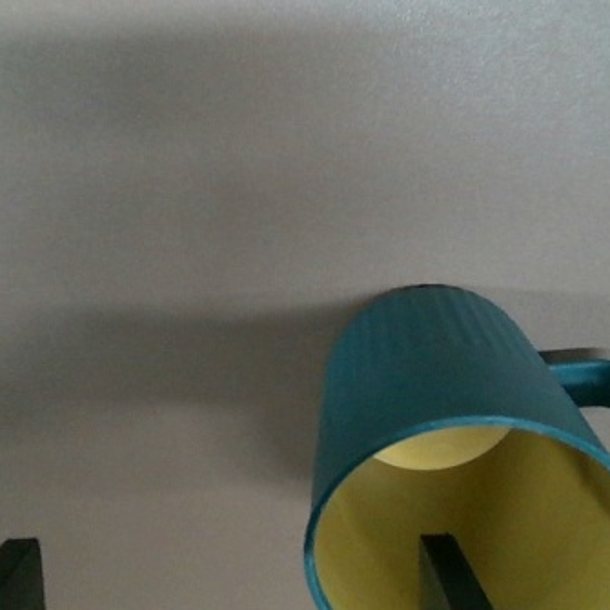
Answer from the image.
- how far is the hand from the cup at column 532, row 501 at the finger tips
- 11 centimetres.
